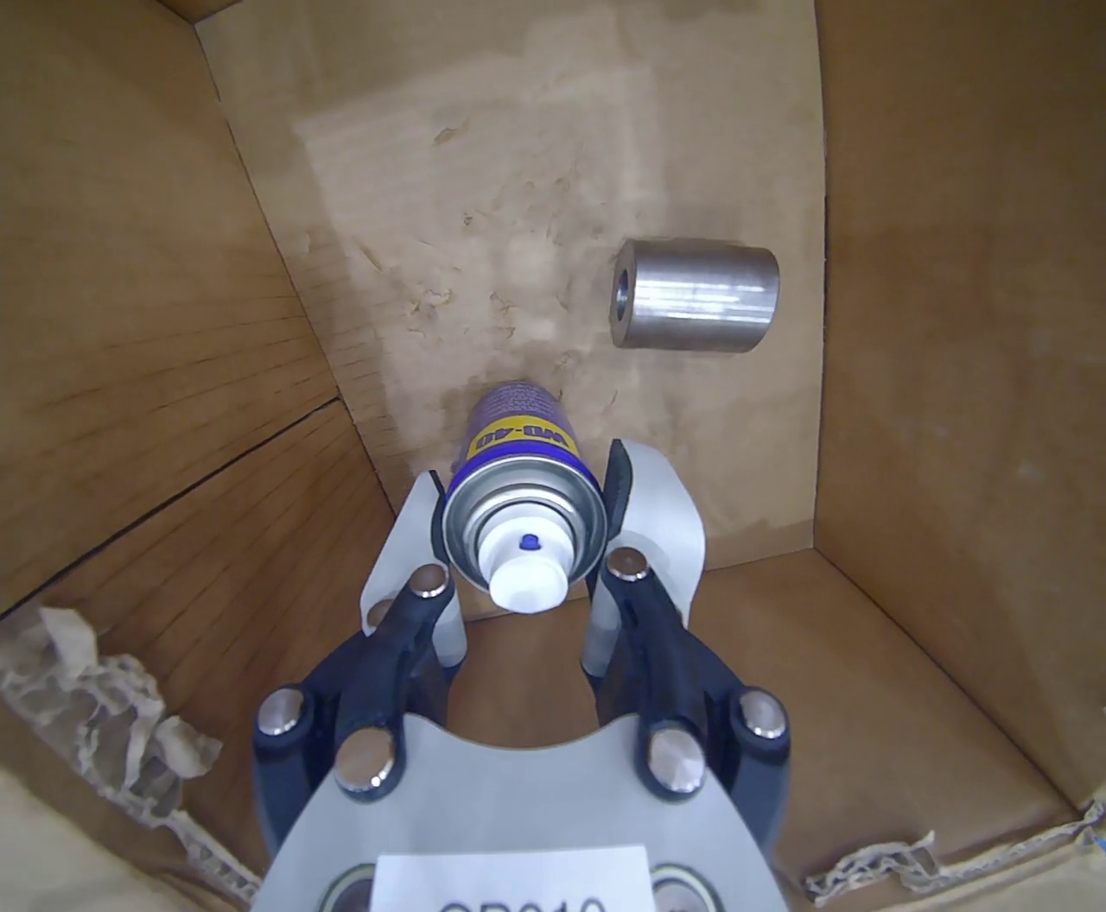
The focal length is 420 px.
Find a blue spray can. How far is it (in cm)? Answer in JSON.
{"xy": [520, 471], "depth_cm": 10.0}
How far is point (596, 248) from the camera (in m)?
0.179
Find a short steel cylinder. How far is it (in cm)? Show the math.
Position in the image: (696, 294)
Opposite edges: (613, 291), (777, 299)
Apparent size = √((777 − 613)² + (299 − 291)²) = 164 px
Real size ≈ 6.2 cm
Depth = focal length × real size ÷ apparent size = 420 × 6.2 ÷ 164 = 15.9 cm
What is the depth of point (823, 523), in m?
0.226
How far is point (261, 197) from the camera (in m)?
0.167
